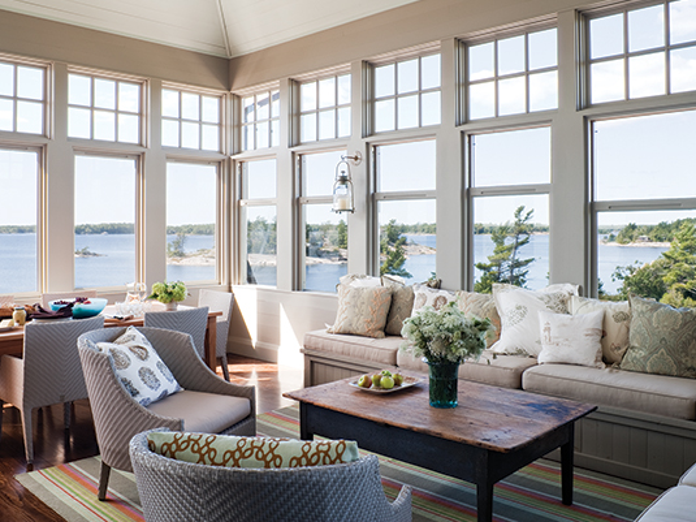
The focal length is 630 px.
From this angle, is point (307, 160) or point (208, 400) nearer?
point (208, 400)

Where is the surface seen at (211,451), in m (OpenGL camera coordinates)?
(-0.38, -0.53, -1.74)

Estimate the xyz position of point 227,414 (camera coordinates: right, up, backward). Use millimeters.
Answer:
(-642, -814, -3311)

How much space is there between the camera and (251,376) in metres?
6.17

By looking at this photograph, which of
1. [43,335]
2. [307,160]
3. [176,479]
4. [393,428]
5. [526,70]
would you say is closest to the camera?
[176,479]

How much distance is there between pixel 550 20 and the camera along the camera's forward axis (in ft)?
16.0

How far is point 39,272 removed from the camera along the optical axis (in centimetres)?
602

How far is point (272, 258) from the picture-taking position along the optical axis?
23.2ft

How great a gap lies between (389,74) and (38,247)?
3787 millimetres

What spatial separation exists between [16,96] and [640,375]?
5728 millimetres

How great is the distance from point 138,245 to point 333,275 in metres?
2.17

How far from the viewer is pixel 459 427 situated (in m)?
2.88

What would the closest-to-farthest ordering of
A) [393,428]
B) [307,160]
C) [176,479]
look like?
[176,479] → [393,428] → [307,160]

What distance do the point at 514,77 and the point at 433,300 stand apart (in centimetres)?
192

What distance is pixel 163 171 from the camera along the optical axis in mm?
6805

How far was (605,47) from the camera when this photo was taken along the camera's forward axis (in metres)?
4.67

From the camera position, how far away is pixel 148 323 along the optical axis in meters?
4.50

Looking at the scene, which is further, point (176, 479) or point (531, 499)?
point (531, 499)

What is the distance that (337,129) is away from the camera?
6.40 m

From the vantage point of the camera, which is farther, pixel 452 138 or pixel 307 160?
pixel 307 160

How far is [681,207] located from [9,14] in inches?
230

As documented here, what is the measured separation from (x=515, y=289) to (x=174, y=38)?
15.0 ft

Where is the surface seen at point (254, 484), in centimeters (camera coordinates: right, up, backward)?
(-24, -58, -162)
